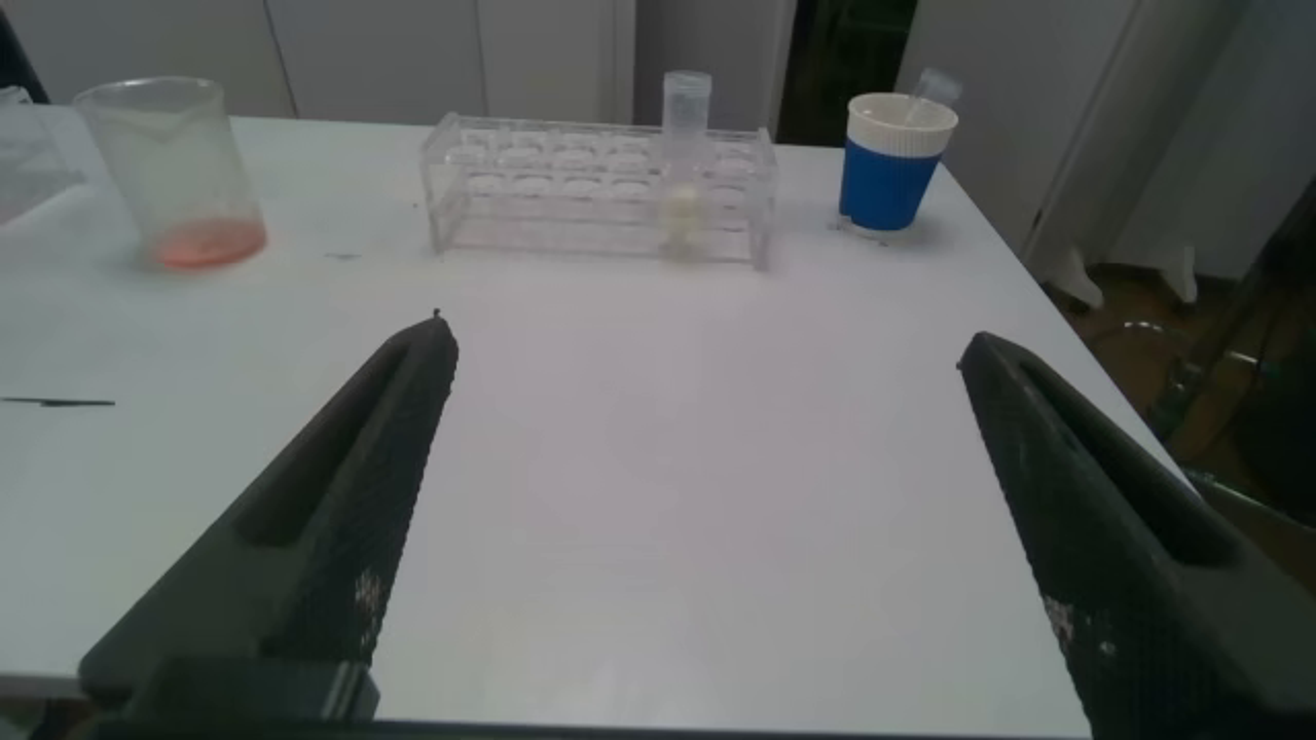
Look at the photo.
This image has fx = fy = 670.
real length of the blue paper cup?
Options: 6.8cm | 4.5cm | 15.2cm | 10.2cm
10.2cm
Looking at the picture, what's the actual width of the blue paper cup?
Options: 6.3cm | 4.0cm
6.3cm
